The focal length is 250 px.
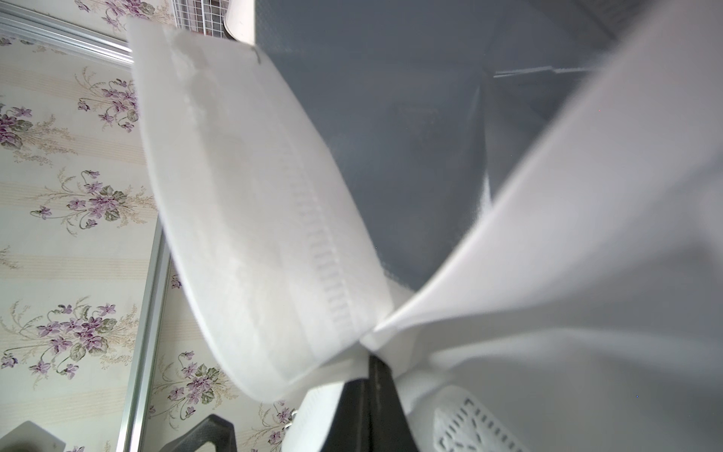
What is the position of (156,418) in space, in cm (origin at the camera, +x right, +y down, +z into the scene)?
(-38.3, 33.3, 46.5)

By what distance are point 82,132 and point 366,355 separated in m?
0.754

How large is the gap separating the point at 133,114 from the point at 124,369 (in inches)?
19.47

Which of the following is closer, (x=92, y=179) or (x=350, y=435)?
(x=350, y=435)

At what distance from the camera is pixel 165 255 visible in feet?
1.647

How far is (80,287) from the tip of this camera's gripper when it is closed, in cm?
63.7

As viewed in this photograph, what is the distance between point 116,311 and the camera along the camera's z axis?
0.475 meters

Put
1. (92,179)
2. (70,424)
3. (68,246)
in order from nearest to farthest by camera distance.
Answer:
(70,424), (68,246), (92,179)

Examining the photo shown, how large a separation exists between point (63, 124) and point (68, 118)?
0.051ft

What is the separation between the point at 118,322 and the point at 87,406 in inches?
4.91

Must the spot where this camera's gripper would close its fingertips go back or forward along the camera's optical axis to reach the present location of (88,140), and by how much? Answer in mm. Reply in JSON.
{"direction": "forward", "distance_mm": 424}

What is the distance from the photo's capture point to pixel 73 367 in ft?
1.420

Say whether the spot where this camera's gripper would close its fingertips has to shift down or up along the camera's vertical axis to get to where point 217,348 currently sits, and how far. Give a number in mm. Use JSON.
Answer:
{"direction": "up", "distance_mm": 21}

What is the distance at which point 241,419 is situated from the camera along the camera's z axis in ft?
1.719

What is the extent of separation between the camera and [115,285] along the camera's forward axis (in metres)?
0.483

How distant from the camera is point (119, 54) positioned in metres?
0.561

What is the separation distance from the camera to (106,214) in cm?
50.3

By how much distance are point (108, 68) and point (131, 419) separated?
0.671 m

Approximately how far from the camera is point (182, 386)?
494 mm

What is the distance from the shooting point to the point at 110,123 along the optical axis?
543 mm

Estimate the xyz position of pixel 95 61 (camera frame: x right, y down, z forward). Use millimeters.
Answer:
(-593, -336, 558)

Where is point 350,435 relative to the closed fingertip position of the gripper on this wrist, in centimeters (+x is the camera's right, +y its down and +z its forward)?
(-0.4, -0.4, -3.5)

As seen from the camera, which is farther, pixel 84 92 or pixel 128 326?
pixel 84 92

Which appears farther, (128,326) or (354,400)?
(128,326)

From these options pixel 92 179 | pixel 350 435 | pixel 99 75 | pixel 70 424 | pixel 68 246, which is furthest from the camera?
pixel 99 75

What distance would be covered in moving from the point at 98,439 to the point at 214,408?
169 mm

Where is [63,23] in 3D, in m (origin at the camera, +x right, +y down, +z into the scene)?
(-0.608, -0.378, 0.512)
